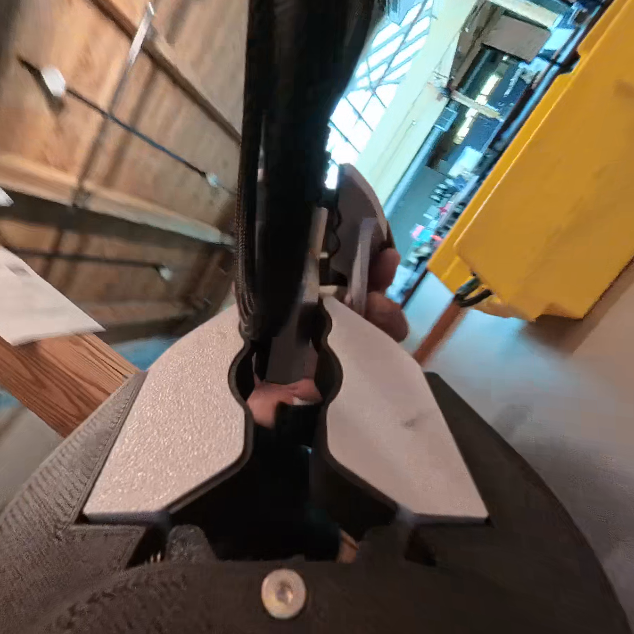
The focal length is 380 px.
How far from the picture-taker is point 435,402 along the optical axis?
0.286 ft

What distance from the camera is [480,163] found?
4660 millimetres

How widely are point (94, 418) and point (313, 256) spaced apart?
0.227 ft

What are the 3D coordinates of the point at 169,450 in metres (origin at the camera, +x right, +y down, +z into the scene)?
(-0.029, 0.026, 0.070)

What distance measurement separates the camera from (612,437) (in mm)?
190

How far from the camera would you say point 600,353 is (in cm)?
24.3

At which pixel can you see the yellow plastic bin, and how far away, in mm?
[596,180], 273 mm

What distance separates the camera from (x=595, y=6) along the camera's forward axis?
2614 mm

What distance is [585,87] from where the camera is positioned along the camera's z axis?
0.266 meters

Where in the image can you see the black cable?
(301, 72)

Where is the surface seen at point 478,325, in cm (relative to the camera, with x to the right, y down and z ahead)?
(21.3, 1.4, 53.1)

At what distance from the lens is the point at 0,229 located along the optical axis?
103.61 inches

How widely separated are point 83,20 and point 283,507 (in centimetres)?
336.4

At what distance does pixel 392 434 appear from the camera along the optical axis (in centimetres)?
7.8

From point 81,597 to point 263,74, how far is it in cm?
8.5
